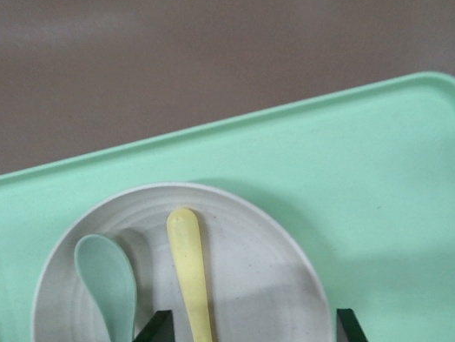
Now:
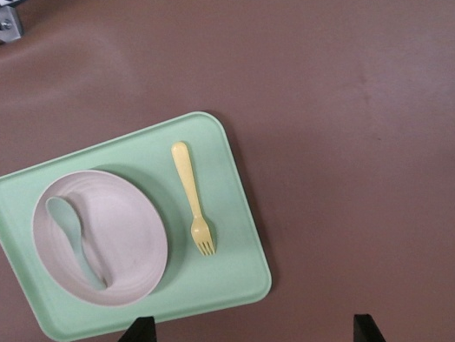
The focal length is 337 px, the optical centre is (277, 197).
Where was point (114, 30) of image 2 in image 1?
out of view
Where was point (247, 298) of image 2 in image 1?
out of view
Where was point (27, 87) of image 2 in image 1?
[86, 27]
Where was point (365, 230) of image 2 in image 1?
out of view
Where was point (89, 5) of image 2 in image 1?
out of view
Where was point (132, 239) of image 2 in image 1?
[238, 337]
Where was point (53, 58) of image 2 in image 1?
out of view
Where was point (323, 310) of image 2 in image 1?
out of view
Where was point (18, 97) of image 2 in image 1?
[65, 43]
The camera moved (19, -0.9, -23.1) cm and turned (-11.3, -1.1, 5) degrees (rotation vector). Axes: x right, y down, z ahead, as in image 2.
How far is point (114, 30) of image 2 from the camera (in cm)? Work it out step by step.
Match in image 1: out of view, so can't triangulate
Estimated depth ≈ 41.9 cm
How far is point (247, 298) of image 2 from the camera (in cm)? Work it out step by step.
Match in image 1: out of view, so can't triangulate
Estimated depth ≈ 47.6 cm
